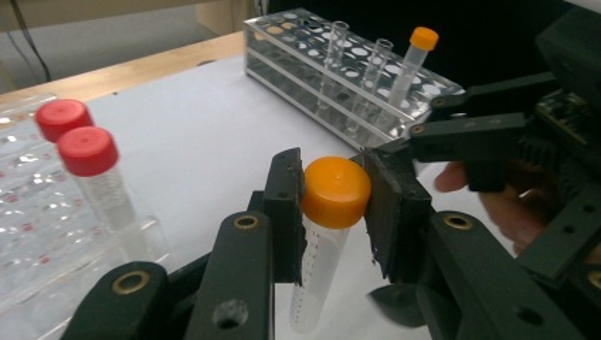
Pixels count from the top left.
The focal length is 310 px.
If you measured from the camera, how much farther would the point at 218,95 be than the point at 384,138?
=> about 3.4 inches
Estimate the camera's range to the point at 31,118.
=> about 8.5 inches
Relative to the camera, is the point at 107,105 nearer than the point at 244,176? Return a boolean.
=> false
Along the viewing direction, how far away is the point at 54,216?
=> about 6.5 inches
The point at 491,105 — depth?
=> about 6.7 inches
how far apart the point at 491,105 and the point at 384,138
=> about 5.1 inches
